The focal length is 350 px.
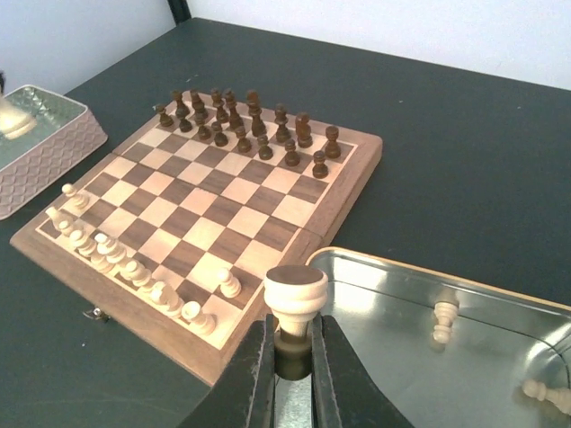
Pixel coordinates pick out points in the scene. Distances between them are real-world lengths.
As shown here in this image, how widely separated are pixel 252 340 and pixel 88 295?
0.911 ft

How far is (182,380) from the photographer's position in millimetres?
266

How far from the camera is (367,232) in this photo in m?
0.330

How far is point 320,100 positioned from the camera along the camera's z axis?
47.6cm

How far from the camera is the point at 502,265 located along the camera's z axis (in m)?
0.291

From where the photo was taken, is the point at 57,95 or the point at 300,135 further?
the point at 57,95

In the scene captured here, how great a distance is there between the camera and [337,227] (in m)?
0.327

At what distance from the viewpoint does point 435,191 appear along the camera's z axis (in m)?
0.349

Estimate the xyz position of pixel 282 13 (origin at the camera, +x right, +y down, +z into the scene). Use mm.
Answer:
(-5, -361, 631)

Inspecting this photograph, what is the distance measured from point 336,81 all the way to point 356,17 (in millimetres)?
136

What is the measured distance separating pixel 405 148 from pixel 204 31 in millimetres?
504

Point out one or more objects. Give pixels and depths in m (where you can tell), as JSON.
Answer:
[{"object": "gold-rimmed tin", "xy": [402, 268], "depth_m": 0.242}, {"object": "dark chessmen", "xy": [249, 120]}, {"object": "side tin", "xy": [51, 156], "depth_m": 0.428}, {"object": "board", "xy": [222, 209], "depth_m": 0.337}]

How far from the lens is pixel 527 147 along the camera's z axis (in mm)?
370

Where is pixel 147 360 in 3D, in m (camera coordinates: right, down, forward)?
(-0.111, 0.118, 0.280)

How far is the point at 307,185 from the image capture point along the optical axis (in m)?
0.343

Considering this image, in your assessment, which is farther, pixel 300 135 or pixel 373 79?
pixel 373 79

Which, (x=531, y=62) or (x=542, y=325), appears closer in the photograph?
(x=542, y=325)

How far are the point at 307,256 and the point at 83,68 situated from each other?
25.02 inches
